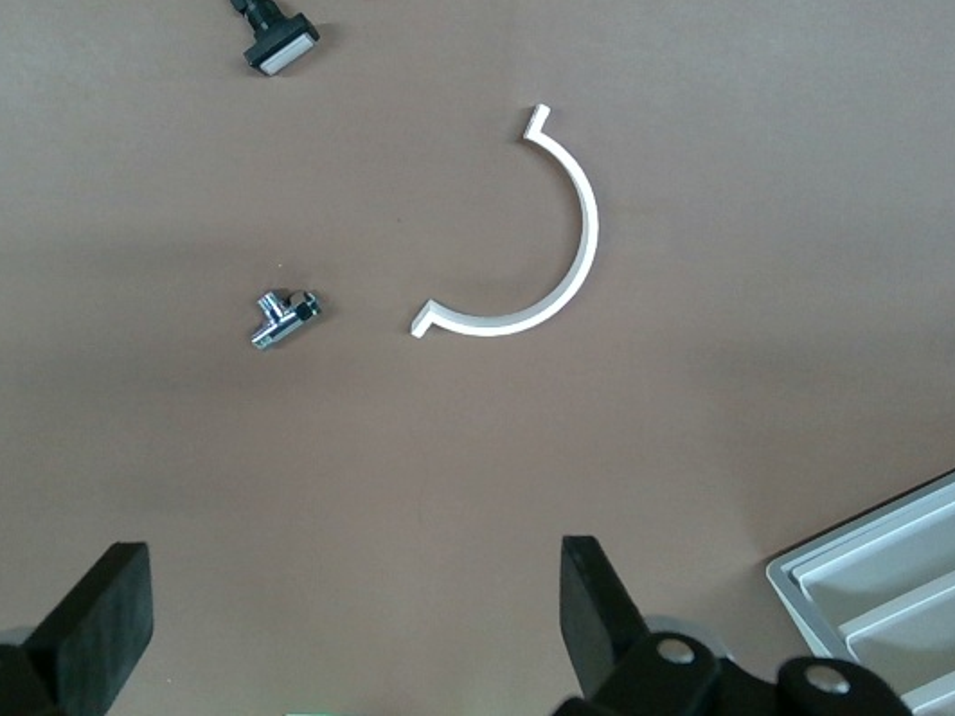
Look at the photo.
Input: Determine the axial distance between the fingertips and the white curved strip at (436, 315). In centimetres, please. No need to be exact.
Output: 37
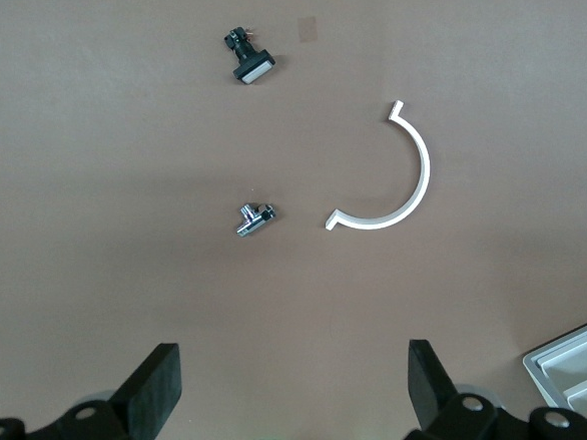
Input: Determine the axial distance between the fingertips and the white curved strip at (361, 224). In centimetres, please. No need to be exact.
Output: 37
